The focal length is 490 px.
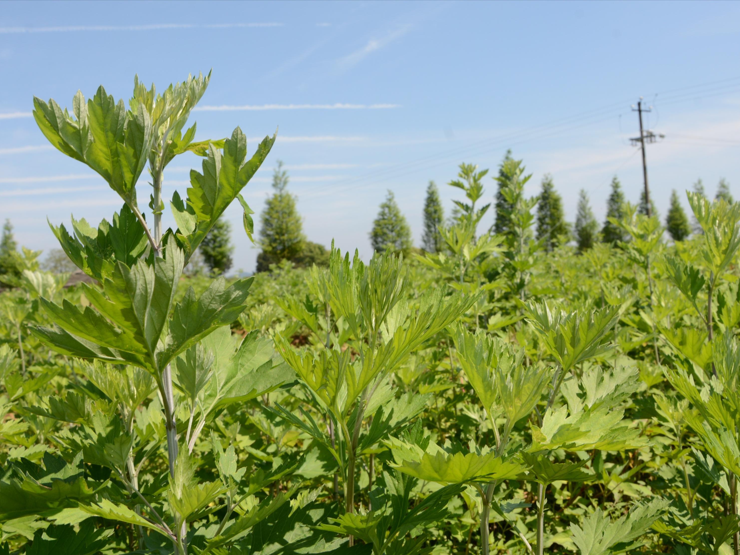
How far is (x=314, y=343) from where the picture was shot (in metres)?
6.16

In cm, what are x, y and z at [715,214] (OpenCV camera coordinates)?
(187, -34, 255)

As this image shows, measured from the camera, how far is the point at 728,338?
5.24 feet

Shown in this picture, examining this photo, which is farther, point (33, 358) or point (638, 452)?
point (33, 358)

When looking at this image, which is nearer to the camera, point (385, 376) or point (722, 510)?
point (385, 376)

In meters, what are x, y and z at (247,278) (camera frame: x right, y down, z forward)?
(-0.29, 0.00, 1.18)

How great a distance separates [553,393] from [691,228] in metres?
67.9

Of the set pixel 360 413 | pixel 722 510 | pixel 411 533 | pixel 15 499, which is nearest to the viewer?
pixel 15 499

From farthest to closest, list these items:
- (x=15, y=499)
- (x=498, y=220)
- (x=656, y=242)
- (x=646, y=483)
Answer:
1. (x=498, y=220)
2. (x=656, y=242)
3. (x=646, y=483)
4. (x=15, y=499)

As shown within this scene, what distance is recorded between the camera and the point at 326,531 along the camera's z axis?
4.95 ft

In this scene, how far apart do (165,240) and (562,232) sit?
50.4 m

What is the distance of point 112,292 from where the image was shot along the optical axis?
1.05 m

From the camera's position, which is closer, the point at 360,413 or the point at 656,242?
the point at 360,413

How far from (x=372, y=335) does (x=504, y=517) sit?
870 mm

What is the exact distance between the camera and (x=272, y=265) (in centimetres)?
1584

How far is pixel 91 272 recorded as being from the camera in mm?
1284

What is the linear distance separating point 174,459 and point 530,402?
936mm

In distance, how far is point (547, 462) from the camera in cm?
117

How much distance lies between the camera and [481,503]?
204 centimetres

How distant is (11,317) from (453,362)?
4.46 metres

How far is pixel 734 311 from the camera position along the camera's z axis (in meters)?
2.46

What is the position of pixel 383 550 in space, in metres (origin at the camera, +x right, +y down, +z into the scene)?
(0.04, 0.75, 1.35)

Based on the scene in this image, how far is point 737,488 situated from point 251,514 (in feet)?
6.21
